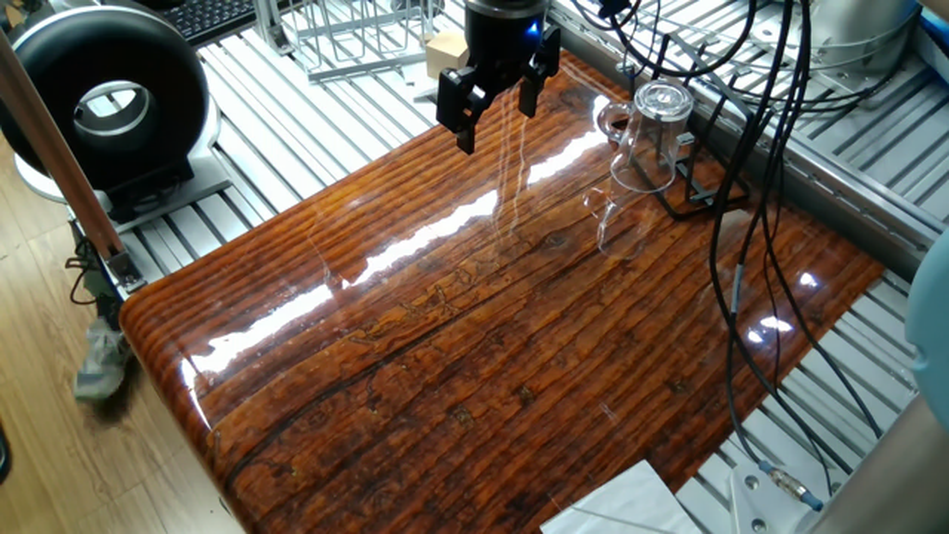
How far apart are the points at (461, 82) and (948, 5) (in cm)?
38.3
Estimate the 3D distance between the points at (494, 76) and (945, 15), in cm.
38.1
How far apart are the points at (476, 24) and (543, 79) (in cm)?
13.0
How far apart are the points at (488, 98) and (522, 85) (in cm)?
8.5
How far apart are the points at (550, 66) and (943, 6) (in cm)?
40.5
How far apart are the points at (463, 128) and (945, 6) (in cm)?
42.2
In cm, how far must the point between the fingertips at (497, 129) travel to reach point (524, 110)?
4.3
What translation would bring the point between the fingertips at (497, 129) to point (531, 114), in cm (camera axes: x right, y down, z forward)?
3.8, -1.9, 1.1
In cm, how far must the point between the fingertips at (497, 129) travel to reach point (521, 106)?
4.4
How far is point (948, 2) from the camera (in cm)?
34.8
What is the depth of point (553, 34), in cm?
68.5
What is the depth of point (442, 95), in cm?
65.6
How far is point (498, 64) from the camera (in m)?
0.657
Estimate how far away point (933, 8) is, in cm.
36.2
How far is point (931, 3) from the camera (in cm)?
36.0
